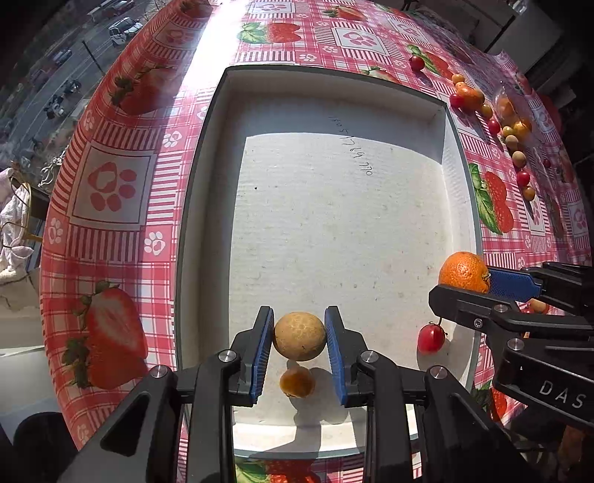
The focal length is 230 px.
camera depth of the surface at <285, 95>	169 millimetres.
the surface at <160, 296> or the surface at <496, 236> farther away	The surface at <496, 236>.
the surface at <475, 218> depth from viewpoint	139 millimetres.
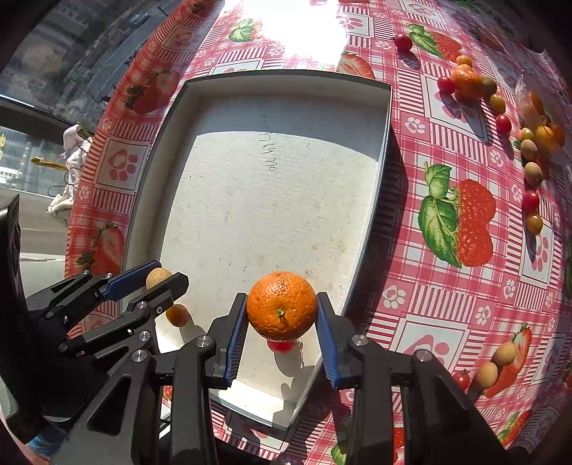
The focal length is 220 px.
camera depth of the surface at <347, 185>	159 millimetres.
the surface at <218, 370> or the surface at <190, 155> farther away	The surface at <190, 155>.
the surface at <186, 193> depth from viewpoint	199 millimetres.
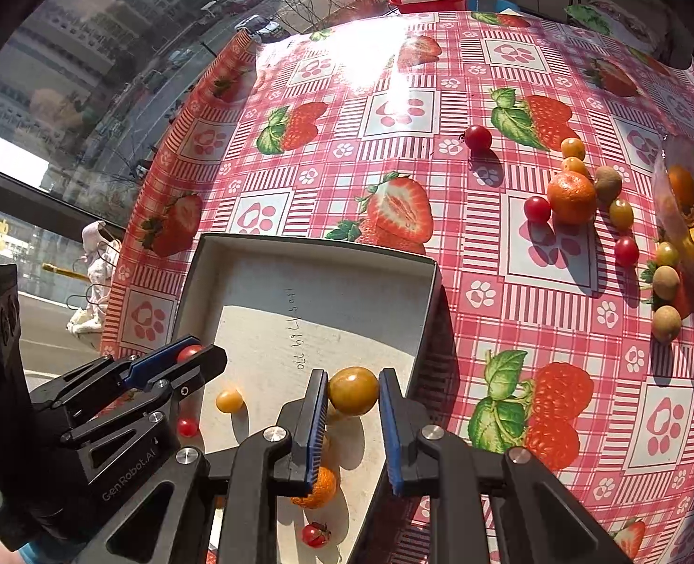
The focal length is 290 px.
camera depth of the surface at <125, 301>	263 millimetres.
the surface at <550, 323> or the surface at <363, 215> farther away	The surface at <363, 215>.
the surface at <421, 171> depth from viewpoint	213 millimetres.
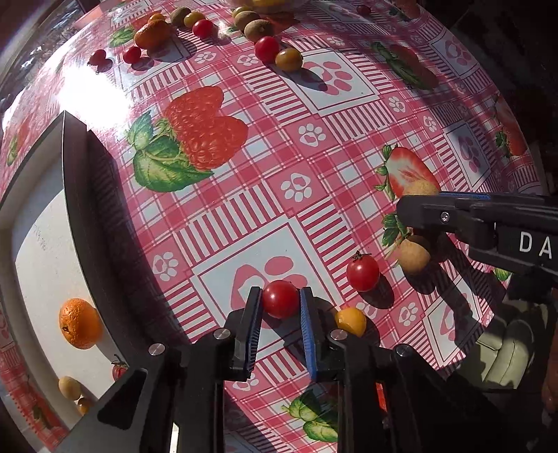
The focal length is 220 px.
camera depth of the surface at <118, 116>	120 millimetres.
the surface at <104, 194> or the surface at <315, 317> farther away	The surface at <104, 194>.
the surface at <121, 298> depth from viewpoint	109 millimetres.
